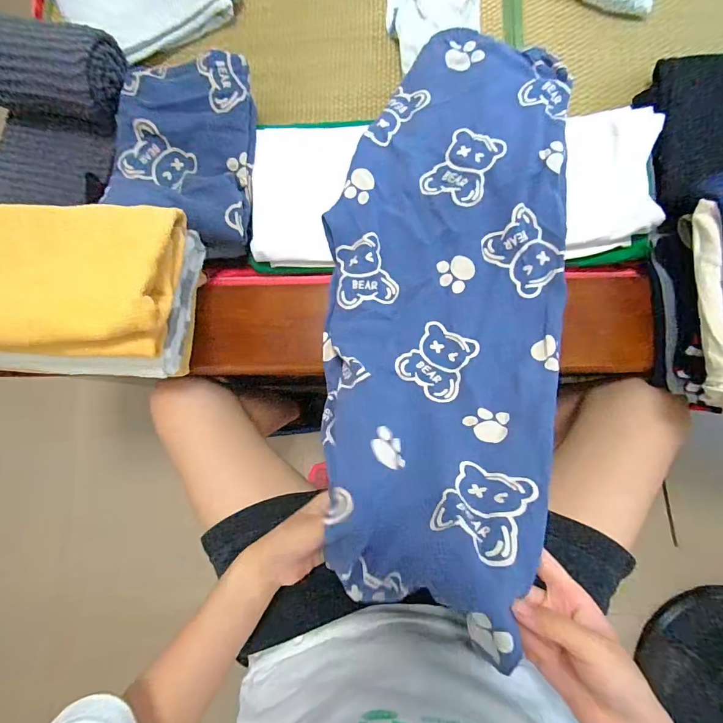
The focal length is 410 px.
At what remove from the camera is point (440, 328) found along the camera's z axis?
503 millimetres

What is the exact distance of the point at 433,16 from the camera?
59.0cm

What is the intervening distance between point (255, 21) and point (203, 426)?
0.62m

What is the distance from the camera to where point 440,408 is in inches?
18.11

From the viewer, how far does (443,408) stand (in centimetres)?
46.0

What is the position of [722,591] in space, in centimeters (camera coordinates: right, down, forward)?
(78.8, 50.3, 89.1)

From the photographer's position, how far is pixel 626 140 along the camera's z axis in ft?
1.67

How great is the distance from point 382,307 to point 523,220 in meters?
0.20

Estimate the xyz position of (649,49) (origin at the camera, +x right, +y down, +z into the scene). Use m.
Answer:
(0.401, -0.434, 0.568)

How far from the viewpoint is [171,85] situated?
0.52 meters

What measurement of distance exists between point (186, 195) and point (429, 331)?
0.35 meters

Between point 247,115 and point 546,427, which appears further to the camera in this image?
point 247,115

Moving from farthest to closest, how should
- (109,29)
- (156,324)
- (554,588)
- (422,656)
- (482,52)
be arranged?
(109,29)
(482,52)
(156,324)
(422,656)
(554,588)

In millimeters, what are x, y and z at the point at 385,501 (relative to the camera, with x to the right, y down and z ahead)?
(21, 128, 372)

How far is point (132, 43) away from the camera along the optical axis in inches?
23.41

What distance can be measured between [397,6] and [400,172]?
0.962 feet

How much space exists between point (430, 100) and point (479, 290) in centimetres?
25.3

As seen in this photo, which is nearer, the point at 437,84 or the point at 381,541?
the point at 381,541

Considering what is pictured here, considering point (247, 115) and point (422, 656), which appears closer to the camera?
point (422, 656)

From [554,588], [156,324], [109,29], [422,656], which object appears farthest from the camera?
[109,29]

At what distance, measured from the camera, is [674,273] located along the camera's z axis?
0.48 m

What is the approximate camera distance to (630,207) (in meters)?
0.49

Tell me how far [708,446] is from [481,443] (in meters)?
0.84
